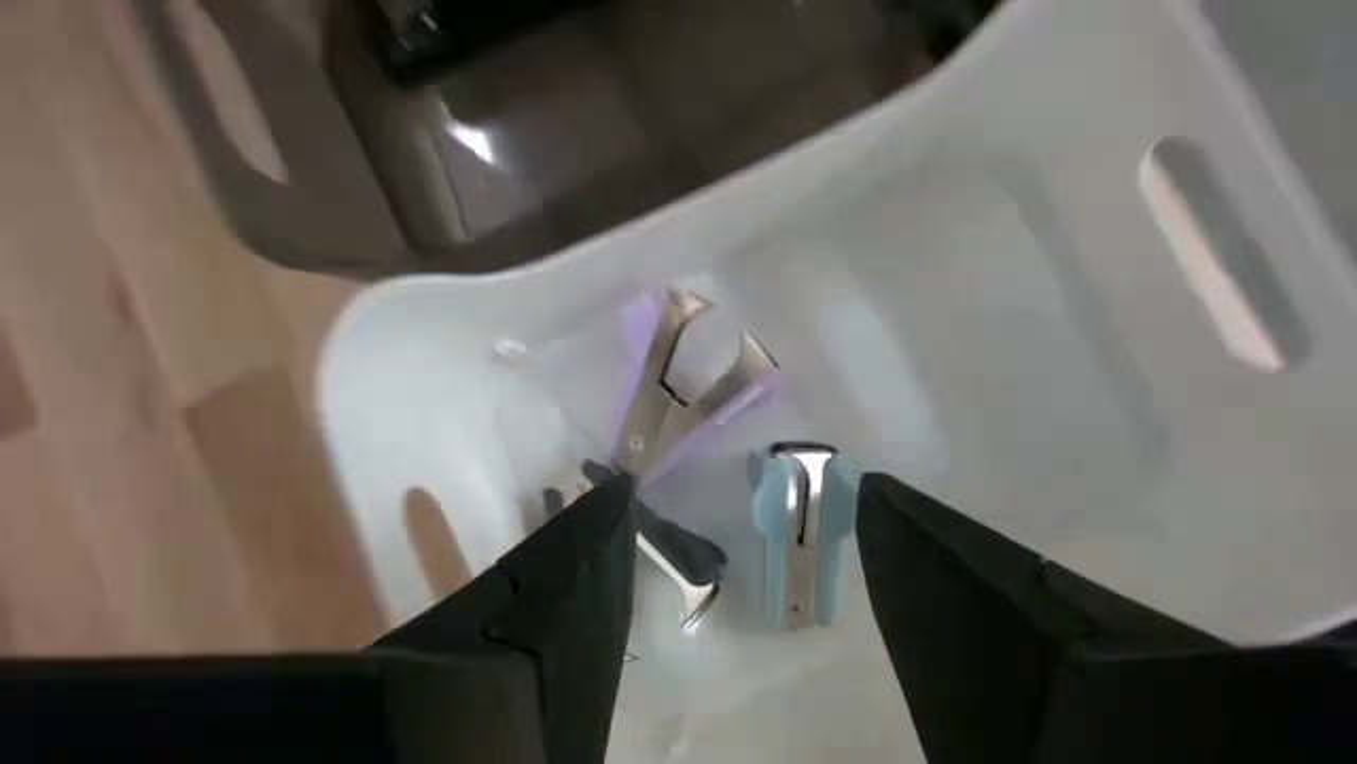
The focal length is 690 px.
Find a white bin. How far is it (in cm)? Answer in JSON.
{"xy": [1048, 315], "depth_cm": 20.8}
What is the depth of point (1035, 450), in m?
0.205
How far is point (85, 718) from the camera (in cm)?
3.5
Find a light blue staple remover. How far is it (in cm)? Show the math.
Pixel: (802, 476)
Endpoints: (804, 442), (804, 627)
Size in the image = 627 - 442 = 185 px
Physical size ≈ 5.4 cm
Distance = focal length · physical size / size in the image = 690 · 5.4 / 185 = 20.1 cm
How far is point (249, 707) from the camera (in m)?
0.035
